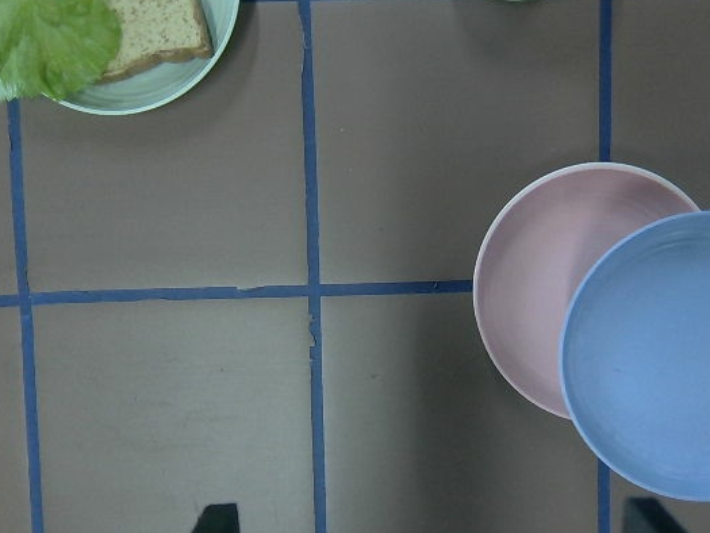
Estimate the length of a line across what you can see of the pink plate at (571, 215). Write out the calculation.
Real size ≈ 19.0 cm
Opposite edges: (499, 370), (626, 165)
Size in pixels = √((626 − 499)² + (370 − 165)²) = 241 px
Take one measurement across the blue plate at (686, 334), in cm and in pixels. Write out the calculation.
Real size ≈ 19.6 cm
Opposite edges: (683, 214), (683, 498)
Size in pixels = 498 − 214 = 284 px
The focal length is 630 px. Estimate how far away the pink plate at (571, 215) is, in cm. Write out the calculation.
Depth = focal length × real size / size in pixels = 630 × 19.0 / 241 = 49.7 cm
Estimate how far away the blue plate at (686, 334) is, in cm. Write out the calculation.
Depth = focal length × real size / size in pixels = 630 × 19.6 / 284 = 43.5 cm
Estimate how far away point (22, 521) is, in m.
0.54
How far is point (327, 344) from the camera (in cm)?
53.0
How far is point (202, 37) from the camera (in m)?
0.49
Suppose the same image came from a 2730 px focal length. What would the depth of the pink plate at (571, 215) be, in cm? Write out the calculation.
Depth = focal length × real size / size in pixels = 2730 × 19.0 / 241 = 215.2 cm
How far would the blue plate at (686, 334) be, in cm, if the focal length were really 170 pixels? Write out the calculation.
Depth = focal length × real size / size in pixels = 170 × 19.6 / 284 = 11.7 cm
